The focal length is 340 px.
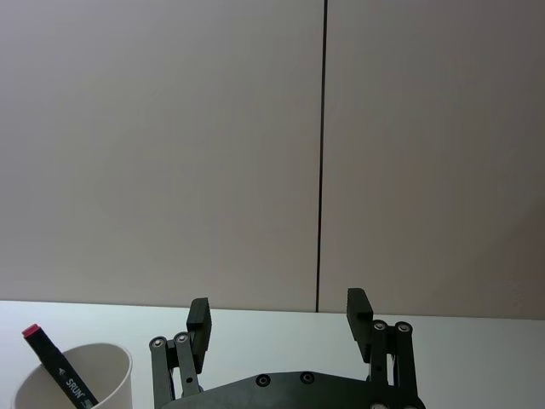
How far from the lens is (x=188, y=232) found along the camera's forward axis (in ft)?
1.74

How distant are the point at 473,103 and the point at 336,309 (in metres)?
0.36

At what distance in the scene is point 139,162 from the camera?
502 mm

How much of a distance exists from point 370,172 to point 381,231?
0.301 feet

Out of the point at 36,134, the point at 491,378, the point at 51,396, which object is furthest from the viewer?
the point at 36,134

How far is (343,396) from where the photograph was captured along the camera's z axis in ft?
0.31

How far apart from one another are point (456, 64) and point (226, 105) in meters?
0.30

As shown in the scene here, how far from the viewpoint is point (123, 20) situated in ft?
1.45

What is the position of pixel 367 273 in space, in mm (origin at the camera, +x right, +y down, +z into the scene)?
(150, 106, 521)

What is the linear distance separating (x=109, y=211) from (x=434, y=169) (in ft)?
1.62

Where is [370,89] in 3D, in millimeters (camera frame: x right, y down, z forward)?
(131, -151, 439)

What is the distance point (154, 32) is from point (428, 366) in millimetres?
575

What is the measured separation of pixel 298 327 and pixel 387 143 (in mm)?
302

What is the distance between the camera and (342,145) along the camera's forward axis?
465mm

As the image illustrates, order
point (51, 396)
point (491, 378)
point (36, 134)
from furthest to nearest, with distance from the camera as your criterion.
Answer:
point (36, 134) → point (491, 378) → point (51, 396)

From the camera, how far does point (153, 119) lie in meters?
0.48

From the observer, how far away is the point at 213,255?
53.8 centimetres

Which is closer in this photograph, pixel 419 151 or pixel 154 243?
pixel 419 151

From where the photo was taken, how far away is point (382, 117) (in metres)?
0.45

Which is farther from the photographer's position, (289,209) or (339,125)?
(289,209)

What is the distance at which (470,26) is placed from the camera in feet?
1.33

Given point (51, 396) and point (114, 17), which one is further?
point (114, 17)

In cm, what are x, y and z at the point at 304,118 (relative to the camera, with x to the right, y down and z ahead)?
(4.6, -11.8, 45.9)
